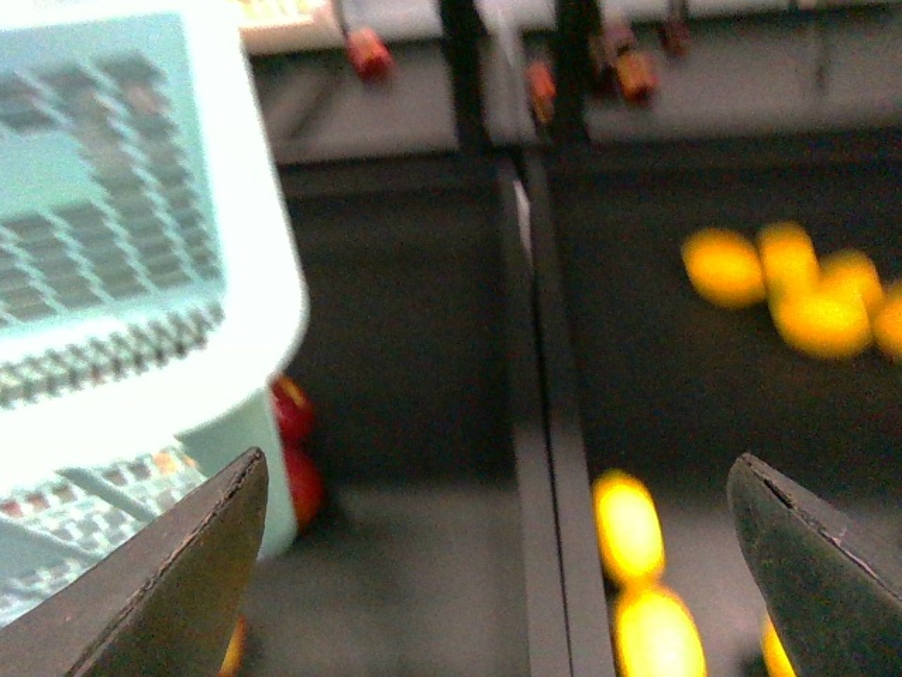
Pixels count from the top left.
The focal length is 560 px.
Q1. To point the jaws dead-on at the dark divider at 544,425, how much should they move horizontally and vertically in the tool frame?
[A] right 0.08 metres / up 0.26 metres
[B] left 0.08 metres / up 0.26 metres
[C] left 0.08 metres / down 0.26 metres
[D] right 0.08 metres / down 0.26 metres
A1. D

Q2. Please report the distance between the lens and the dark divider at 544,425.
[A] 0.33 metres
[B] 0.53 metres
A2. B

